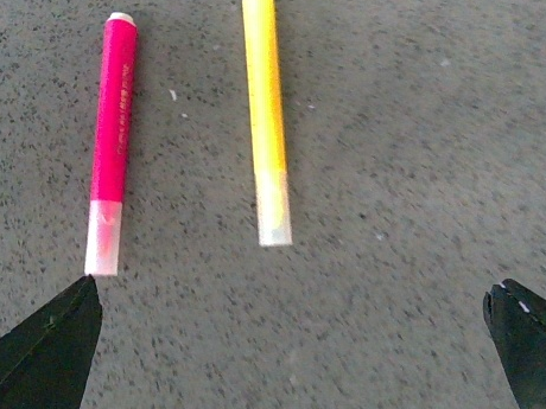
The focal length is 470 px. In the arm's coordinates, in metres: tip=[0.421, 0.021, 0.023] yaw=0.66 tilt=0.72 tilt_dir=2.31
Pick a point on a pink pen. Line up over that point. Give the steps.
Pink pen: at (120, 32)
Where the gripper would land: (279, 286)
Offset right in the picture: about -0.080 m
Offset up in the picture: about 0.123 m
Picture right, in the arm's axes = (cos(yaw), sin(yaw)) = (cos(0.66), sin(0.66)) = (0.790, 0.613)
Picture up, in the arm's axes = (-sin(yaw), cos(yaw)) = (-0.613, 0.790)
Move = offset right * picture right + offset up * picture up = -0.080 * (0.790, 0.613) + 0.123 * (-0.613, 0.790) = (-0.139, 0.048) m
New position = tip + move = (0.421, 0.021) + (-0.139, 0.048) = (0.282, 0.069) m
Length of the move = sqrt((-0.139)^2 + 0.048^2) = 0.147 m
Already lined up (within 0.02 m)? 0.147 >= 0.02, so no
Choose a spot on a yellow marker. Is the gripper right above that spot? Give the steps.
Yellow marker: at (271, 172)
Where the gripper would land: (279, 286)
Offset right in the picture: about -0.004 m
Offset up in the picture: about 0.051 m
Picture right, in the arm's axes = (cos(yaw), sin(yaw)) = (cos(0.66), sin(0.66)) = (0.790, 0.613)
Picture up, in the arm's axes = (-sin(yaw), cos(yaw)) = (-0.613, 0.790)
Move = offset right * picture right + offset up * picture up = -0.004 * (0.790, 0.613) + 0.051 * (-0.613, 0.790) = (-0.034, 0.038) m
New position = tip + move = (0.421, 0.021) + (-0.034, 0.038) = (0.387, 0.059) m
Length of the move = sqrt((-0.034)^2 + 0.038^2) = 0.051 m
Lined up (within 0.02 m)? 0.051 >= 0.02, so no
